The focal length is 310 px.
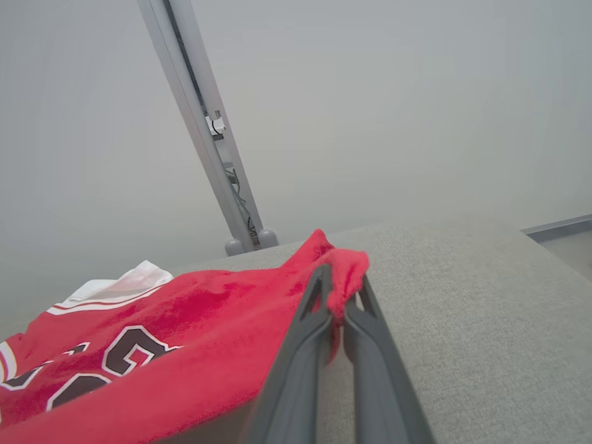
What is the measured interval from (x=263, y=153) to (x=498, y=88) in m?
0.482

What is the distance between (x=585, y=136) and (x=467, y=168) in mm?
289

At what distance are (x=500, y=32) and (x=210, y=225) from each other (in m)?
0.672

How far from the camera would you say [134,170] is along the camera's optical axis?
0.614m

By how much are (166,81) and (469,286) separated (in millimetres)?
558

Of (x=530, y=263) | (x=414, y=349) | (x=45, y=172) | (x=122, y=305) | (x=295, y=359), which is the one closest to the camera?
(x=295, y=359)

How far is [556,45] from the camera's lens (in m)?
0.543

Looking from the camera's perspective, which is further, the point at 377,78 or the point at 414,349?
the point at 377,78

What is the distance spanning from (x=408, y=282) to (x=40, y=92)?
0.639 m

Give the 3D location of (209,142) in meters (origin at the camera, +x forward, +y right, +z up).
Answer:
(0.608, -0.160, 0.148)

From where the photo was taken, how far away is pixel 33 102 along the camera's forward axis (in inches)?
21.71

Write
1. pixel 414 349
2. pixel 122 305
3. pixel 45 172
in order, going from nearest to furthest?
pixel 414 349
pixel 122 305
pixel 45 172

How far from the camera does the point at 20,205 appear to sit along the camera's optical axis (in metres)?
0.623

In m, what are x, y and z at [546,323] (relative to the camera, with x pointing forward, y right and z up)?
(0.212, 0.196, -0.079)

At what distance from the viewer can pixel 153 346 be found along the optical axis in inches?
10.31

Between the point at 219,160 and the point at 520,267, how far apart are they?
532 mm

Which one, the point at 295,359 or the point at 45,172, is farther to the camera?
the point at 45,172

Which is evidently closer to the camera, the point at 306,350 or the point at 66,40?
the point at 306,350

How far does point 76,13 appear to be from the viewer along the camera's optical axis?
19.88 inches

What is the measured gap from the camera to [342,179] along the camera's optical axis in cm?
65.2

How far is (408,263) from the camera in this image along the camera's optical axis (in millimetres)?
306

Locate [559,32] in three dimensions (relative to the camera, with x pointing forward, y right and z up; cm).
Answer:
(53.3, 49.7, 36.2)

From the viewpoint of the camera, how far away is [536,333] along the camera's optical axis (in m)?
0.205
